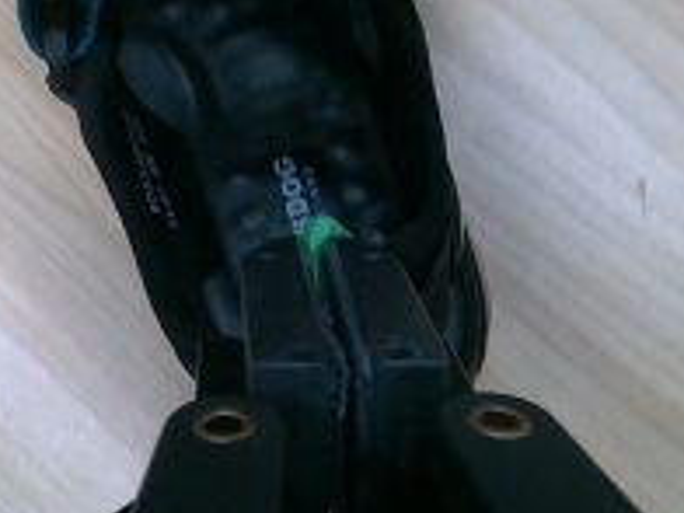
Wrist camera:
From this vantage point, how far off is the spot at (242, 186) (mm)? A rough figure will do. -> about 136 mm
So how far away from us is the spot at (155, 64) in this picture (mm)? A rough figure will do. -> about 145 mm
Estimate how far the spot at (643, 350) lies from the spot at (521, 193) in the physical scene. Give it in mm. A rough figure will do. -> about 51 mm
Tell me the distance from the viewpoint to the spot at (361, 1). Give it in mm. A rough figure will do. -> about 149 mm
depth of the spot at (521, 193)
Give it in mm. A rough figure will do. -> about 208 mm
